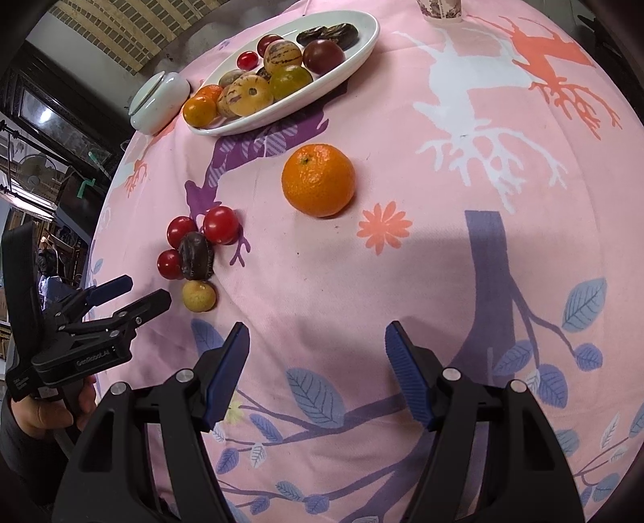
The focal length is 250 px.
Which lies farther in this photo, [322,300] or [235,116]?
[235,116]

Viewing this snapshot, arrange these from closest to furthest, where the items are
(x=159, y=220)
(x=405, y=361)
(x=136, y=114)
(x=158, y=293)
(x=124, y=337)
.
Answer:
(x=405, y=361) → (x=124, y=337) → (x=158, y=293) → (x=159, y=220) → (x=136, y=114)

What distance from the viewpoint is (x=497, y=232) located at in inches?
4.48

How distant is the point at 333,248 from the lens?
155 mm

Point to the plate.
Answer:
(362,42)

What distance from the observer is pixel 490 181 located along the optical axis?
12.0 centimetres

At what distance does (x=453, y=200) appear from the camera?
0.422ft

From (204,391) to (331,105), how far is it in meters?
0.223

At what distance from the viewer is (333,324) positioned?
0.143 m

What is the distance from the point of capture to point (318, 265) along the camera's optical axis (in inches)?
6.15

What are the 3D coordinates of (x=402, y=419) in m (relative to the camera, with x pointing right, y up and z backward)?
(0.046, -0.087, -0.112)

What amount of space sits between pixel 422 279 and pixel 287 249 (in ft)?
0.297

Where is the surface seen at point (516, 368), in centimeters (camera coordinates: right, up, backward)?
(10.7, -5.7, -9.3)

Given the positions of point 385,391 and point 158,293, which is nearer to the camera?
point 385,391

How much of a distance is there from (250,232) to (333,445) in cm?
16.1

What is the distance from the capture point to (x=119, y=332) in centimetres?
11.6

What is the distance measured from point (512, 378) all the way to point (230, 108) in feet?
0.983

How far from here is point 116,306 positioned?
0.868ft
